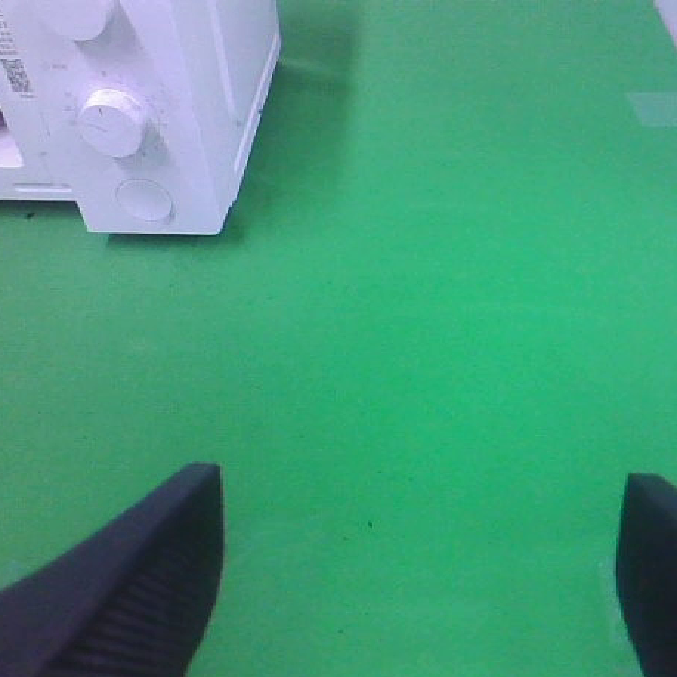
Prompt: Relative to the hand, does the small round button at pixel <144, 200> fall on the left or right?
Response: Left.

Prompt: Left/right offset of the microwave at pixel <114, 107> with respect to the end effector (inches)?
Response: 6.8in to the left.

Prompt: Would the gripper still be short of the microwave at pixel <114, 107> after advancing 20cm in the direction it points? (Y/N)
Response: Y.

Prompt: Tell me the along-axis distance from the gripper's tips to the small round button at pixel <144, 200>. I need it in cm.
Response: 38.9cm.

